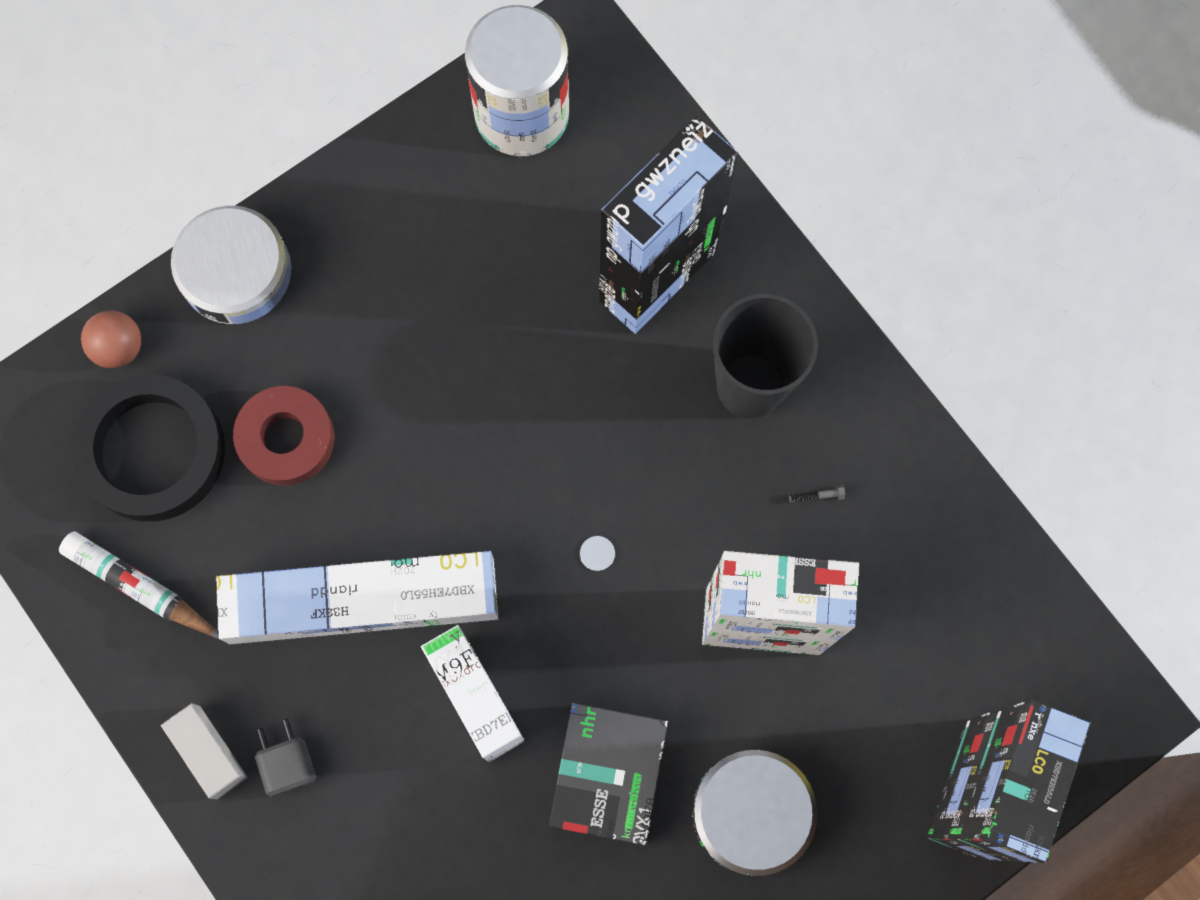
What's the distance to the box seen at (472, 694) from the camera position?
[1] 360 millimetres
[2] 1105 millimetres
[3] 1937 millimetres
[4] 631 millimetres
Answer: [2]
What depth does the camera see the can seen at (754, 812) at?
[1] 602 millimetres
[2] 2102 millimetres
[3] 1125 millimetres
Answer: [3]
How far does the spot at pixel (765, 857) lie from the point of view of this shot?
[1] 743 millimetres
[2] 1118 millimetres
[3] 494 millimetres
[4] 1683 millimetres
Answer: [2]
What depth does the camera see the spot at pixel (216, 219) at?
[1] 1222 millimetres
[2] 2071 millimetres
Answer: [1]
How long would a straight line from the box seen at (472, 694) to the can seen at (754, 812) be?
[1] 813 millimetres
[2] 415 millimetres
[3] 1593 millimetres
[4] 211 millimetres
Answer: [4]
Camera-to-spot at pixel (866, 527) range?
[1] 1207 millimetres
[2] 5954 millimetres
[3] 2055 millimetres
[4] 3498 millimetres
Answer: [1]
